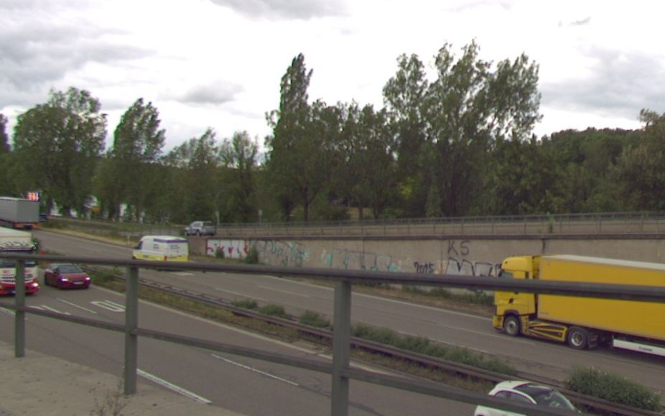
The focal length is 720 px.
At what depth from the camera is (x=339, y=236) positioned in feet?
215

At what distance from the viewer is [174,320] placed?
38476 mm

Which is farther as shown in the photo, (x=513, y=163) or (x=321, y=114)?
(x=321, y=114)

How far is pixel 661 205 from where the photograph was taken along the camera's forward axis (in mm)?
41911

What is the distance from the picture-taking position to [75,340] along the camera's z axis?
32879 mm

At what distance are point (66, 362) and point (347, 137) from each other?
144ft

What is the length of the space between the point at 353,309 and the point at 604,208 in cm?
2566

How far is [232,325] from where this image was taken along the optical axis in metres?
36.2

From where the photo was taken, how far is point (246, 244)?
65633 millimetres

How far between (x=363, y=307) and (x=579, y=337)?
52.1 ft

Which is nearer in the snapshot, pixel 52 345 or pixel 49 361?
pixel 49 361

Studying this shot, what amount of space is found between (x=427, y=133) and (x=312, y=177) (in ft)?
36.2

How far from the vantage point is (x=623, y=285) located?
2905 centimetres

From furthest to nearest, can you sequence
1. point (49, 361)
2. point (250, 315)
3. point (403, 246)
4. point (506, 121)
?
1. point (506, 121)
2. point (403, 246)
3. point (250, 315)
4. point (49, 361)

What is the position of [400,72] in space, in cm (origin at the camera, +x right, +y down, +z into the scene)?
(633, -1215, 6617)

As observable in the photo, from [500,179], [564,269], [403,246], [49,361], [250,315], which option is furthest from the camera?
[500,179]

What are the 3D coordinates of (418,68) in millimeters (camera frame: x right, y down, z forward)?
(8031, -12613, 66390)

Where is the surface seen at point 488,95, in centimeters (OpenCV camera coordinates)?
(1359, -963, 6137)

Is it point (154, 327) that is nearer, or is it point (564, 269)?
point (564, 269)

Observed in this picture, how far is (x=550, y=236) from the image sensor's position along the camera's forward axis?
38.8m

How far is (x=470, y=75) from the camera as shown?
61.8m

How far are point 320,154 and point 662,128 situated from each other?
3043 cm

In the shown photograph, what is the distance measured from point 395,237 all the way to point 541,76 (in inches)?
935
